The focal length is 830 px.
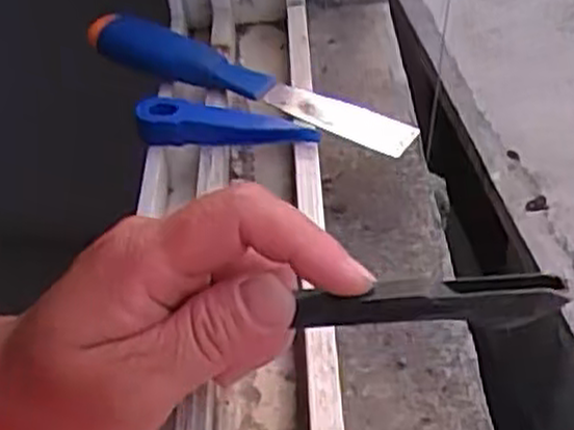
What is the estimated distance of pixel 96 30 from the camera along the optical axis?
43.5 centimetres

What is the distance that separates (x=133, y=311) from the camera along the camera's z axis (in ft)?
0.76

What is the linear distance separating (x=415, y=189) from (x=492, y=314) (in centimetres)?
17.4

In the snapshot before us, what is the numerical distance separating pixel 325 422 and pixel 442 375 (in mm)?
68

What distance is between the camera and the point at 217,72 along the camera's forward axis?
16.00 inches

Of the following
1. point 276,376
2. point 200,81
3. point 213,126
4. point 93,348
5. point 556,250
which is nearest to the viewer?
point 93,348

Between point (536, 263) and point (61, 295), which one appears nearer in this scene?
point (61, 295)

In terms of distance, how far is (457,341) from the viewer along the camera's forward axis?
1.058 ft

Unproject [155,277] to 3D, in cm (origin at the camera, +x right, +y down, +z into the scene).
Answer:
(-3.7, 1.7, 23.1)

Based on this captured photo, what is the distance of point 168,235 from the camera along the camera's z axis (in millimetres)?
229

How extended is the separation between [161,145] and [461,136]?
260.6 cm

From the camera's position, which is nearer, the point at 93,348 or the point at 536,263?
the point at 93,348

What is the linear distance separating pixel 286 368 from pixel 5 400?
4.17 inches

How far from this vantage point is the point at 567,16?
2.66m

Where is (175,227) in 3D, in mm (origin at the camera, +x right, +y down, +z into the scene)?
(-31, 4, 229)

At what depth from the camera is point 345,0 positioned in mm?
522

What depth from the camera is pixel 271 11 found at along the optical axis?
1.616 ft

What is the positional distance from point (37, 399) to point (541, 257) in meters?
2.59

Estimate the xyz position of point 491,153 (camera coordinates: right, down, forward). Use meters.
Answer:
(0.686, -0.208, 2.795)

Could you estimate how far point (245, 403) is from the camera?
0.30 m

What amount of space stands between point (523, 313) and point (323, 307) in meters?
0.05

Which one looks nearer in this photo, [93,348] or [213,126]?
[93,348]

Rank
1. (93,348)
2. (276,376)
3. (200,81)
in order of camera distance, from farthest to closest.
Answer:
(200,81), (276,376), (93,348)
